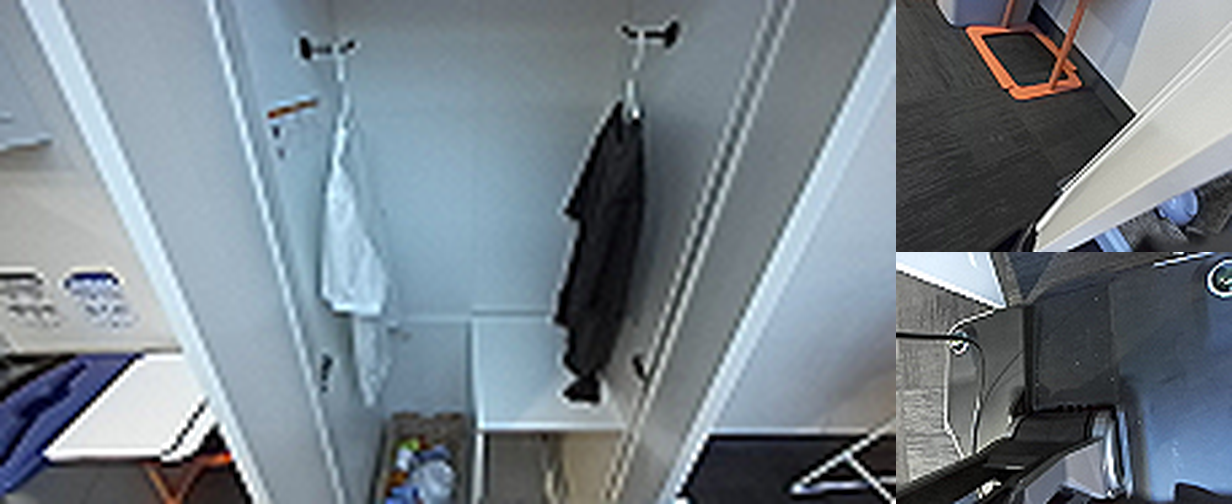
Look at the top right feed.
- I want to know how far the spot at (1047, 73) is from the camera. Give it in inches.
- 46.7 in.
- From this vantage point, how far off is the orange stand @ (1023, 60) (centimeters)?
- 117.9 cm.
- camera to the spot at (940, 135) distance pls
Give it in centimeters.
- 80.4 cm.
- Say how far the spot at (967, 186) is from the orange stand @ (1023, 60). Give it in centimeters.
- 67.5 cm.
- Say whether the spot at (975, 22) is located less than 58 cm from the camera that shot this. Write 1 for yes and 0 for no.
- 0
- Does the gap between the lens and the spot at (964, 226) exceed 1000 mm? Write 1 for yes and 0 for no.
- 0
